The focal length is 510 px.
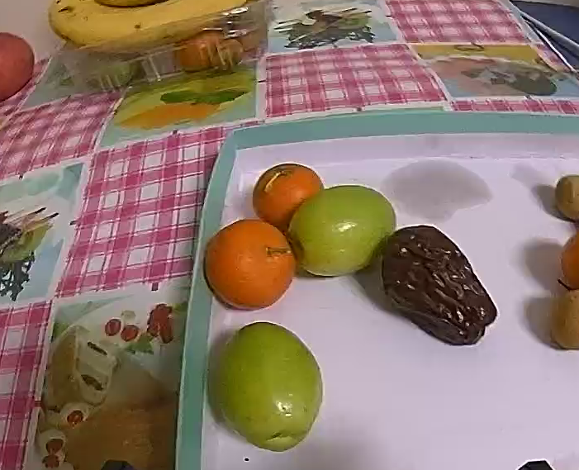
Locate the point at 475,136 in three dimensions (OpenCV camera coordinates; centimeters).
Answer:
(10.5, -6.0, 27.6)

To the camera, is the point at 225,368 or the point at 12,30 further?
the point at 12,30

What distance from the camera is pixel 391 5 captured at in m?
0.47

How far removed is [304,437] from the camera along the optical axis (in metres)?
0.18

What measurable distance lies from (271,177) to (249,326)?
3.30 inches

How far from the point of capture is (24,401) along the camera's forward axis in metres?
0.21

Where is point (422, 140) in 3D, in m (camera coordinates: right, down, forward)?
(0.074, -0.055, 0.280)

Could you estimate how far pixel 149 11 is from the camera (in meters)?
0.36

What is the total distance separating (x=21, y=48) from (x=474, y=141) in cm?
44.0

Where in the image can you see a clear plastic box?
(193, 50)

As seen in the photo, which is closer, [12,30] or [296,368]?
[296,368]

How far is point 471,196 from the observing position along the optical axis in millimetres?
259

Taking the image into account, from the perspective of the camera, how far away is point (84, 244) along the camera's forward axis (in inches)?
11.03

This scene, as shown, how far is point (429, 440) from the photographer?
6.81 inches

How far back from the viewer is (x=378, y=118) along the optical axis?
274 mm

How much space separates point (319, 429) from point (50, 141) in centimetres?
30.1

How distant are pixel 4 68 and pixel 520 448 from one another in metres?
0.53

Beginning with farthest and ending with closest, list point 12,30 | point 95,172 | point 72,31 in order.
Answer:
point 12,30 > point 72,31 > point 95,172
